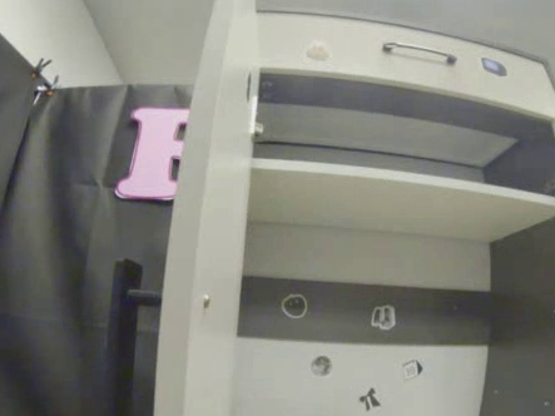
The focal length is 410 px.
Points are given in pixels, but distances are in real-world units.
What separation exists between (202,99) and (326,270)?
0.497m

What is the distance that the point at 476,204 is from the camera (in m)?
0.523

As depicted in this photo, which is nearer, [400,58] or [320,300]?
[400,58]

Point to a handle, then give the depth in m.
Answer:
(416, 52), 0.527 m

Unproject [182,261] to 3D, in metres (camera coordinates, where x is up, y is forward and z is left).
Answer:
(-0.024, 0.159, 0.039)

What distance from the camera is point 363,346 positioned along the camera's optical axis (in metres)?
0.607

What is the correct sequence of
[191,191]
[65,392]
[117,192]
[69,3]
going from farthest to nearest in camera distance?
[69,3]
[117,192]
[65,392]
[191,191]

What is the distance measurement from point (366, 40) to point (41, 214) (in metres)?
0.834

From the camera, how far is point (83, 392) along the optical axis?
0.728 meters

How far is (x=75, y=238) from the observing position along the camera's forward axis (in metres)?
0.871

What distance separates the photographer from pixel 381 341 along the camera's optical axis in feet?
2.011

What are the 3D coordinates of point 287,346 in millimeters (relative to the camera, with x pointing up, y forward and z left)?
(-245, 592, -18)

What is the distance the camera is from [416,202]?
530 mm

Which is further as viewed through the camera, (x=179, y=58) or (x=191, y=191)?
(x=179, y=58)

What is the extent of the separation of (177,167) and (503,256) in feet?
2.611

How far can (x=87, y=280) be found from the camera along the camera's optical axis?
836mm

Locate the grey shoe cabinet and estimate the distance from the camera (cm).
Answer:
(391, 199), 53.2 cm

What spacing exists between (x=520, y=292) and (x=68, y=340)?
0.936 m

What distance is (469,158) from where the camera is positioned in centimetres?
74.5
